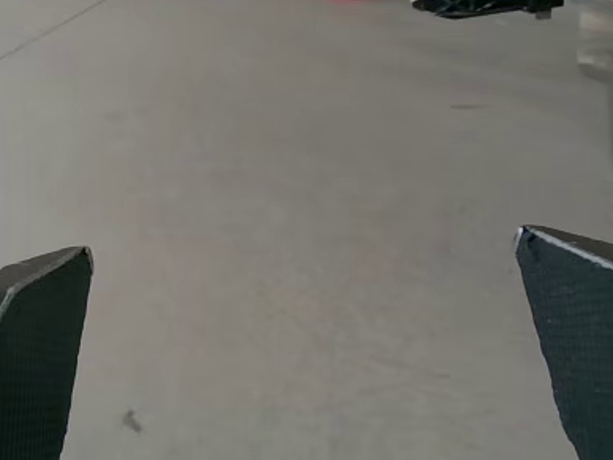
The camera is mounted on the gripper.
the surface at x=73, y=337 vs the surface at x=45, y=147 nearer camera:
the surface at x=73, y=337
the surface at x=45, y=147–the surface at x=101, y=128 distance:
1.3 inches
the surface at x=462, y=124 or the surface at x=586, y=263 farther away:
the surface at x=462, y=124
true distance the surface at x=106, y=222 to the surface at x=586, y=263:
9.2 inches
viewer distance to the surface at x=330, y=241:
11.4 inches
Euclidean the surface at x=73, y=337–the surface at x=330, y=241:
8.0 inches
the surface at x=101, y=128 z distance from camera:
13.4 inches
